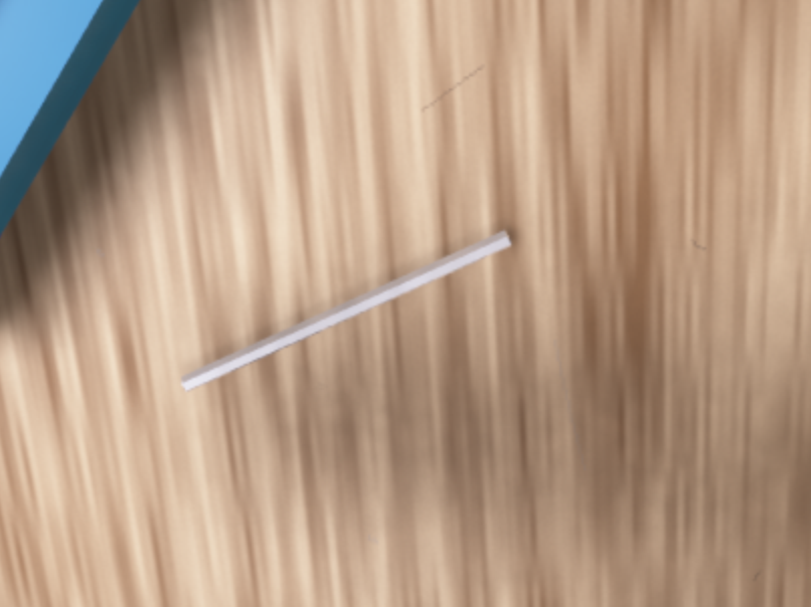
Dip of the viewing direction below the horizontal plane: 69 degrees
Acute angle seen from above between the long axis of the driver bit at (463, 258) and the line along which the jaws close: 27 degrees
